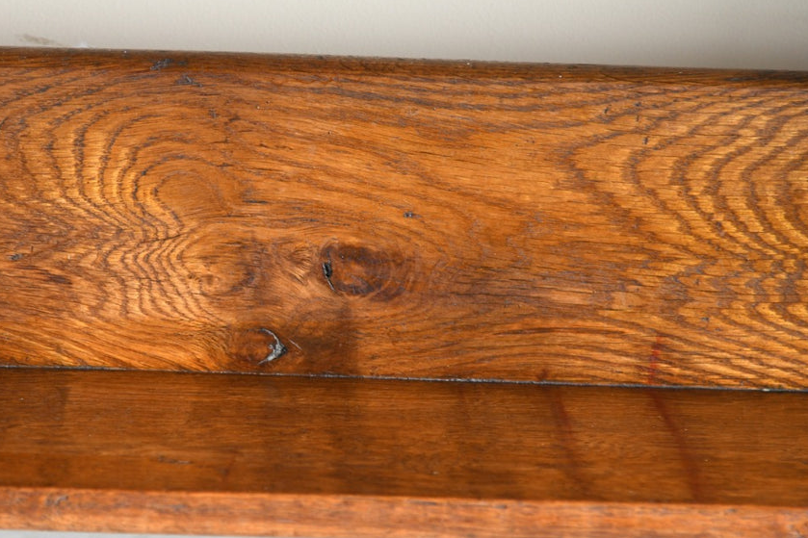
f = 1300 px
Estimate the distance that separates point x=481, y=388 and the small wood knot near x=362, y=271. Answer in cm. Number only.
6.1

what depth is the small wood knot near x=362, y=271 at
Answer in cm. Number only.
46.3

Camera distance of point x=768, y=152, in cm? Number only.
44.6

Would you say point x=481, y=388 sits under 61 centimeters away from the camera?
Yes

